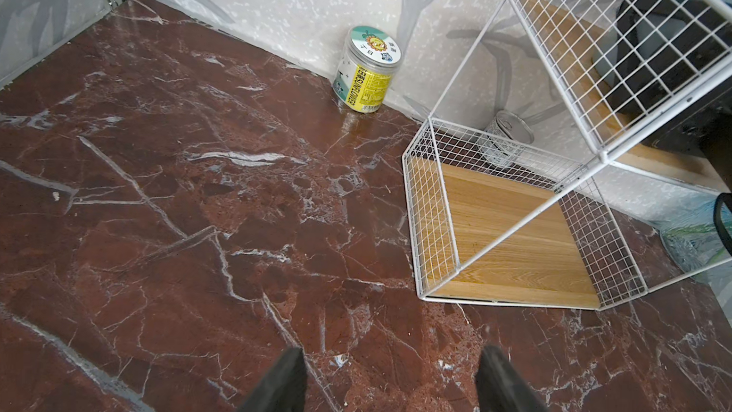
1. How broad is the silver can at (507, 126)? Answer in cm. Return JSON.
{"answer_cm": 9.0}
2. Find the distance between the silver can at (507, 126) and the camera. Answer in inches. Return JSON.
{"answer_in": 20.8}
